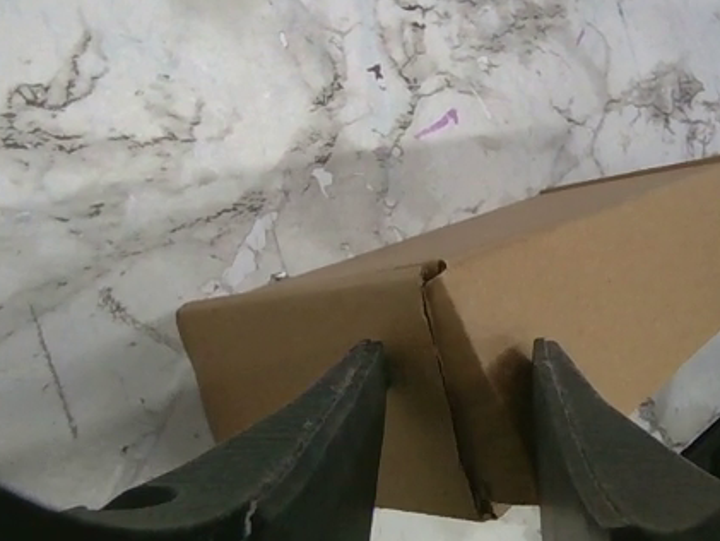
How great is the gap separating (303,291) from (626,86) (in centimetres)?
28.4

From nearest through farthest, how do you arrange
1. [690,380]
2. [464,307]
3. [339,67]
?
[464,307]
[339,67]
[690,380]

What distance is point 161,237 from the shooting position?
8.07 inches

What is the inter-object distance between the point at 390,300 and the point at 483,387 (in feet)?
0.080

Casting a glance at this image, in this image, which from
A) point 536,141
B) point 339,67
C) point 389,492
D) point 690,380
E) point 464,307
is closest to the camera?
point 464,307

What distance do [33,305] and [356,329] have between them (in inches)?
3.09

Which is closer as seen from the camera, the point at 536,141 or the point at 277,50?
the point at 277,50

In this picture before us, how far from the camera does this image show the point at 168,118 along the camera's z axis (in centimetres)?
20.8

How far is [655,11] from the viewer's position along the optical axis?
0.410m

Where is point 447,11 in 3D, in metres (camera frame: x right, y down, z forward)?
(0.034, -0.101, 0.286)

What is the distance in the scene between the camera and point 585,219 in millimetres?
173

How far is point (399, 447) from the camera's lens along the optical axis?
0.505ft

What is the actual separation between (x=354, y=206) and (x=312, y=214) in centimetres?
1.8

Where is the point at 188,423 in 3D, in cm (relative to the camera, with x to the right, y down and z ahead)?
(-4.4, 4.0, 20.6)

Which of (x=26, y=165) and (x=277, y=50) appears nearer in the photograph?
(x=26, y=165)

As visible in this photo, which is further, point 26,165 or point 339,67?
point 339,67

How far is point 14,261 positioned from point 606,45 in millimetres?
298

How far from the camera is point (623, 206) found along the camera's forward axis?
0.613 feet

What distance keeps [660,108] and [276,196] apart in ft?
0.905

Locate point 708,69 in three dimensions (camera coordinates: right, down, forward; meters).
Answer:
(0.231, -0.134, 0.458)

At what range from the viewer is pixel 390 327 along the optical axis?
14.7 centimetres

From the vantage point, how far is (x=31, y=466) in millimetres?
181

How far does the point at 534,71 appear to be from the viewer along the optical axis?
1.058 feet
